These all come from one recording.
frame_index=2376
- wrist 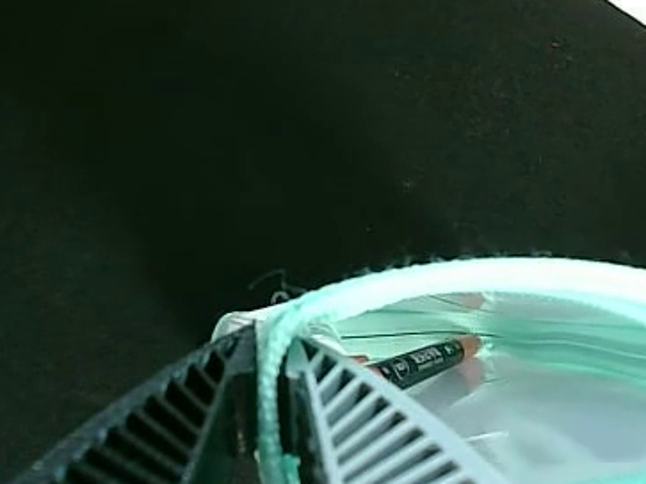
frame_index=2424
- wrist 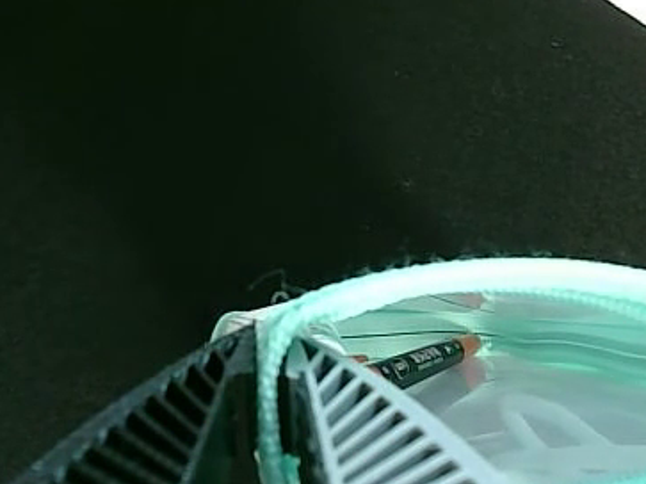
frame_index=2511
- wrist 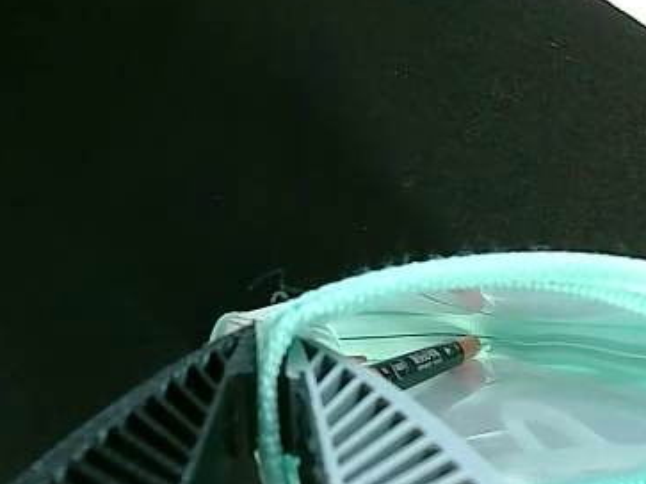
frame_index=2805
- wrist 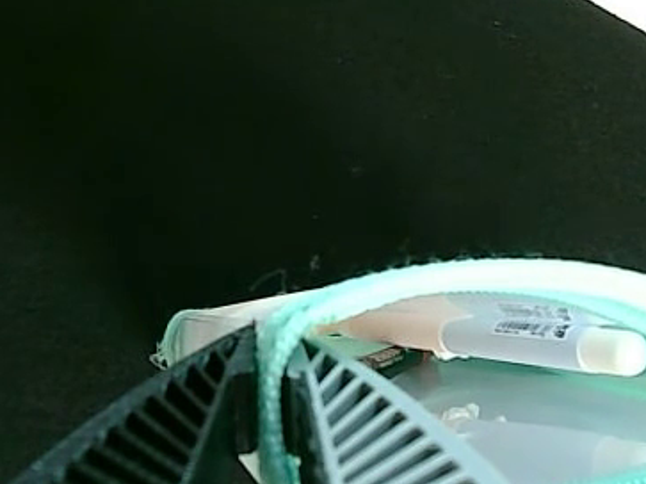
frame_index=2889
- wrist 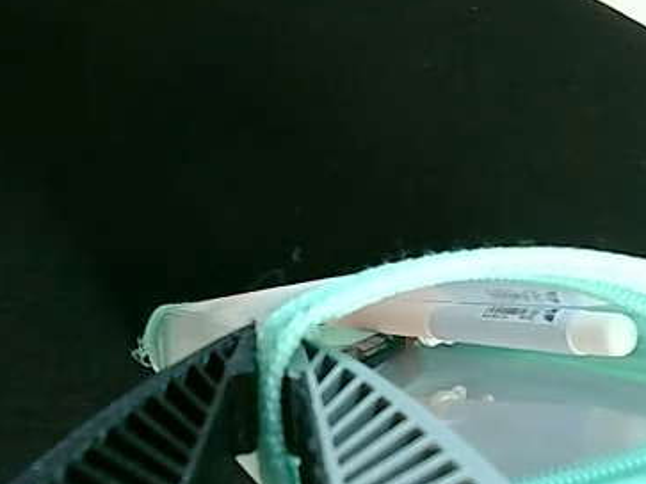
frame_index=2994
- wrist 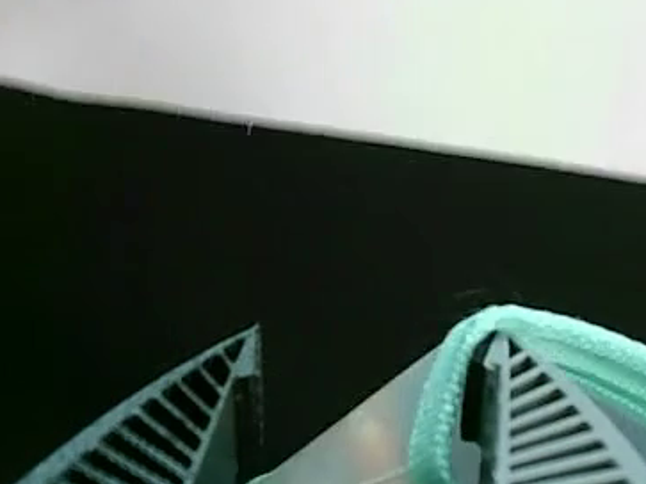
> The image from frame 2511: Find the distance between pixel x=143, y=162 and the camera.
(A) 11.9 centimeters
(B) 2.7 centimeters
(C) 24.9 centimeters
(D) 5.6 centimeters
C
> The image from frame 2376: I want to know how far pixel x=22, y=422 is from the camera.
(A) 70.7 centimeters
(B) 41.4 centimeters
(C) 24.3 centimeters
C
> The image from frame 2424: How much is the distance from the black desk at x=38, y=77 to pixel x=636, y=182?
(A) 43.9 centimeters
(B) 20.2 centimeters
B
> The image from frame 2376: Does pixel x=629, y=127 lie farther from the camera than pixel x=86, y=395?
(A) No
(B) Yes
B
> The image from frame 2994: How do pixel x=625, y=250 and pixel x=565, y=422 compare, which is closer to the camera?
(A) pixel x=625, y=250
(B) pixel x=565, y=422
B
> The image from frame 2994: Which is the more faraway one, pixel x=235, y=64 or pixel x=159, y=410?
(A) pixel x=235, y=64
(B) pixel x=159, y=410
A
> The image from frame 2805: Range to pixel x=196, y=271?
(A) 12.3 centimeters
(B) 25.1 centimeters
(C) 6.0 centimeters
B
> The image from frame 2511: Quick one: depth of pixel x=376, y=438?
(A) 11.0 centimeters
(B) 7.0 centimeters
A
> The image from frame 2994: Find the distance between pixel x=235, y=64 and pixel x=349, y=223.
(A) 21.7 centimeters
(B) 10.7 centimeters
B
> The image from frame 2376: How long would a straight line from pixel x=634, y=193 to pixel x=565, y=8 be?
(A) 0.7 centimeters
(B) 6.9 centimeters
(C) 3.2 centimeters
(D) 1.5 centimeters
B
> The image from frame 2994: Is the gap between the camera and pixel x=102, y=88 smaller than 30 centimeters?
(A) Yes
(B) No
B
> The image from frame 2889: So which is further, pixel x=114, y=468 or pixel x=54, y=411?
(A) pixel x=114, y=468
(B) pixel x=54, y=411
B
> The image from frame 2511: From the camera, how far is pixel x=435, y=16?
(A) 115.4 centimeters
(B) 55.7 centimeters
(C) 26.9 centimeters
C
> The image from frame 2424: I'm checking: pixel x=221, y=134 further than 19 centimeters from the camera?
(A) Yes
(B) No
A
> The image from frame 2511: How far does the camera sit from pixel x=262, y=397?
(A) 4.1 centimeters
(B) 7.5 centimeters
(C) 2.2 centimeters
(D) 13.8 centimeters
D
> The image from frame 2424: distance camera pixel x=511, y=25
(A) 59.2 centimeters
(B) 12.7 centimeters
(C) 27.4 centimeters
C
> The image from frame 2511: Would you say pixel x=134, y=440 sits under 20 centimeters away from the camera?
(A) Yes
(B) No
A
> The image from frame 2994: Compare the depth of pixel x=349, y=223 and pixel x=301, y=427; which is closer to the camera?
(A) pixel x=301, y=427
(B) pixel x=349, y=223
A
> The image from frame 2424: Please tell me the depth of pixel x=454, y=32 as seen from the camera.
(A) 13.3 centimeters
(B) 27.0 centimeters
B
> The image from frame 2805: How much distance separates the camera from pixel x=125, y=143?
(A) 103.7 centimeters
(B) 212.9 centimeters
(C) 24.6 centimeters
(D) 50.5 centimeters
C
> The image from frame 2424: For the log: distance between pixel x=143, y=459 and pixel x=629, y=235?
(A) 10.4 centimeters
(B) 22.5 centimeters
B
